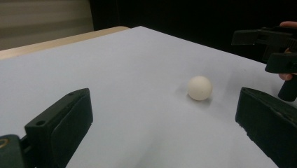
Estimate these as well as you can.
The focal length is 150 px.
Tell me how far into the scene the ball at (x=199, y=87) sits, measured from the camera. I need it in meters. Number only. 0.235
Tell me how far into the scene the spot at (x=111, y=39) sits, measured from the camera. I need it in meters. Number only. 0.444
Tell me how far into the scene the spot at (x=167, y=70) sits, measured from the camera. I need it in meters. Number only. 0.333
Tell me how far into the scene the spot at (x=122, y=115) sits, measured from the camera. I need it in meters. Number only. 0.214
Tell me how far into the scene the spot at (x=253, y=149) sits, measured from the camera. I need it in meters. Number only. 0.192
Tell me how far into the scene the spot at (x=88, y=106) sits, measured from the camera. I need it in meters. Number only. 0.085
